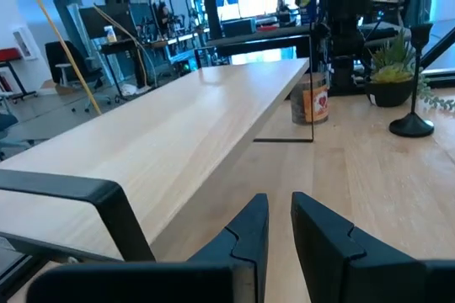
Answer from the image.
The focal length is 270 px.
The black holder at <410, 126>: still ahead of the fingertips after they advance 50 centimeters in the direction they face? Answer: No
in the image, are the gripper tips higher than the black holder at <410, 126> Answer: No
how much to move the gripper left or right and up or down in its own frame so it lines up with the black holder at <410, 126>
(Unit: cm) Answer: 26.0 centimeters right, then 5.7 centimeters down
